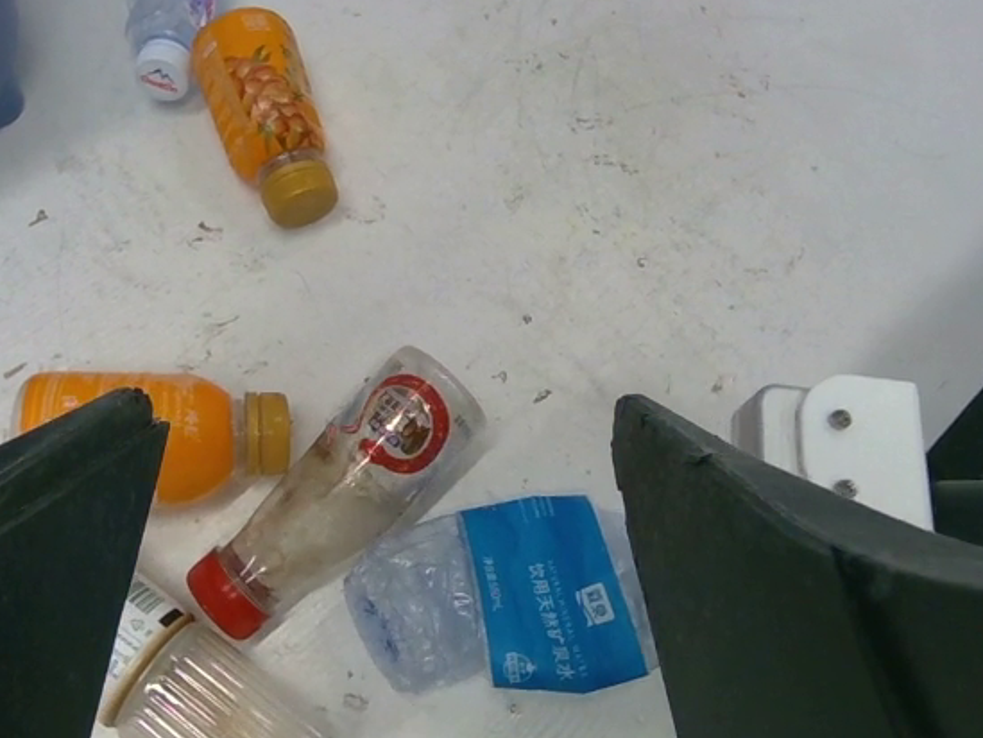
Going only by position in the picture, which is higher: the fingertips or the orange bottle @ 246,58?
The orange bottle @ 246,58
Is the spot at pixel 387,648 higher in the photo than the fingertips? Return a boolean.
False
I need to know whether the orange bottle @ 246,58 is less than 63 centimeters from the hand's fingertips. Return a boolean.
True
